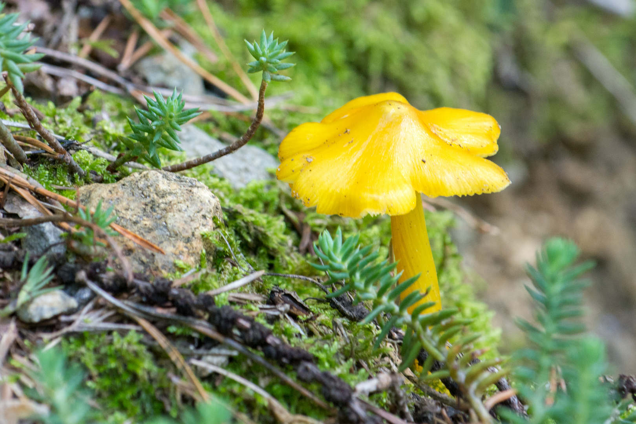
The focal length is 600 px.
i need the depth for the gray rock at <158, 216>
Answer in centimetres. 13.7 centimeters
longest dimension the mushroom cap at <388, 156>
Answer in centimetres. 5.0 centimeters
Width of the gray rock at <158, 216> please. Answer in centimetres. 3.1 centimeters
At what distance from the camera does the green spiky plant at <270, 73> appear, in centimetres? 13.3 centimeters
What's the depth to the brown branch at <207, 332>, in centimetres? 11.7 centimeters
